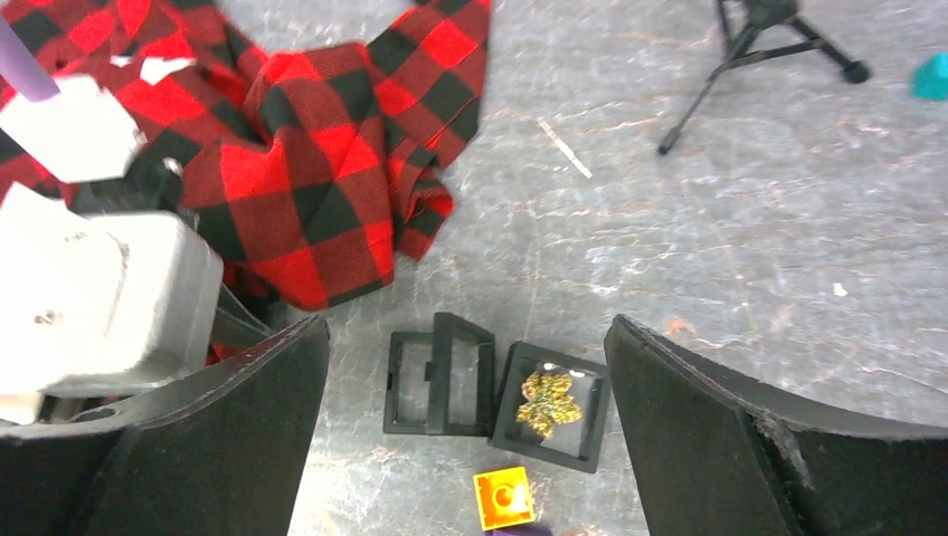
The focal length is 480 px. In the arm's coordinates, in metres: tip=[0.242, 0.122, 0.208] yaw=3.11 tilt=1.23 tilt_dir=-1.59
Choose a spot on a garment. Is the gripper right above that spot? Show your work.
Garment: at (311, 134)
Going straight down, the gripper lands at: (482, 388)
Error right in the picture: about -0.111 m
Error up in the picture: about 0.160 m
Picture right, in the arm's axes = (cos(yaw), sin(yaw)) = (cos(3.11), sin(3.11)) = (-1.000, 0.032)
Picture up, in the arm's axes = (-sin(yaw), cos(yaw)) = (-0.032, -1.000)
Move = error right * picture right + error up * picture up = -0.111 * (-1.000, 0.032) + 0.160 * (-0.032, -1.000) = (0.106, -0.164) m
New position = tip + move = (0.242, 0.122) + (0.106, -0.164) = (0.348, -0.042) m
Distance to move = sqrt(0.106^2 + (-0.164)^2) = 0.195 m
Lined up (within 0.02 m)? 0.195 >= 0.02, so no
